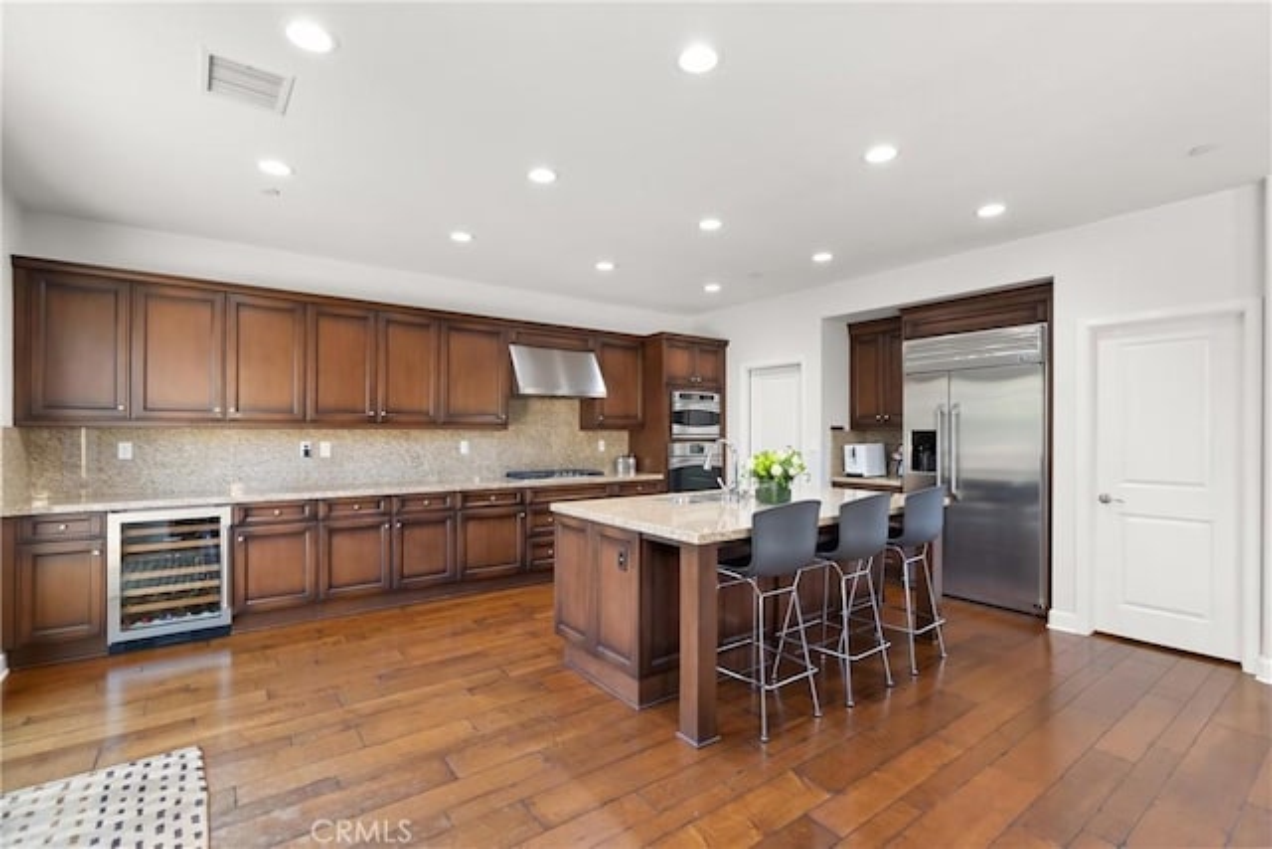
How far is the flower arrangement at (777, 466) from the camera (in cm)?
334.2
